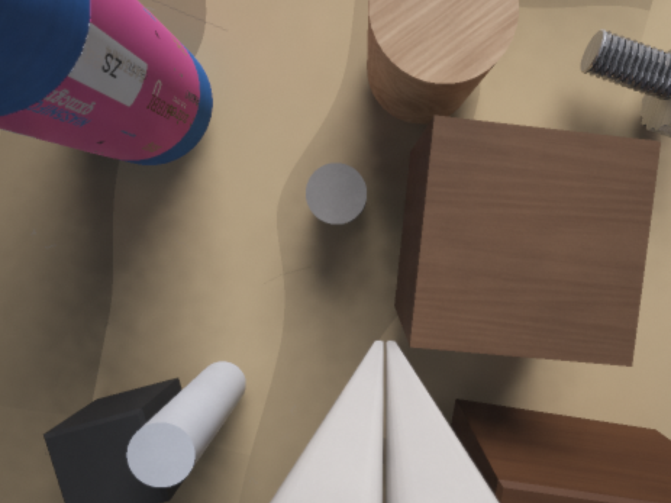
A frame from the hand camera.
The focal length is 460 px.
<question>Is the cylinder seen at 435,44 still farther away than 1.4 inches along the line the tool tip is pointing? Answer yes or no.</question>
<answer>no</answer>
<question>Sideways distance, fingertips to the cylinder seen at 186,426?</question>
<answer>2 inches to the left</answer>
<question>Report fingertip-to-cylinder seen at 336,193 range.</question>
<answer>2 inches</answer>
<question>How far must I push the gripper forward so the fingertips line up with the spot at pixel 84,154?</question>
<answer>2 inches</answer>
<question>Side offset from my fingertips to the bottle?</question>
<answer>3 inches to the left</answer>
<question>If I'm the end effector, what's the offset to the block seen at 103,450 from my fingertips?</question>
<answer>4 inches to the left; 1 inch down; 0 inches forward</answer>
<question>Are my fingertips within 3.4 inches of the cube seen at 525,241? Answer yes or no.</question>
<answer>yes</answer>
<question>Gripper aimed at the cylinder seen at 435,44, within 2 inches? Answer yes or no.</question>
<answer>no</answer>
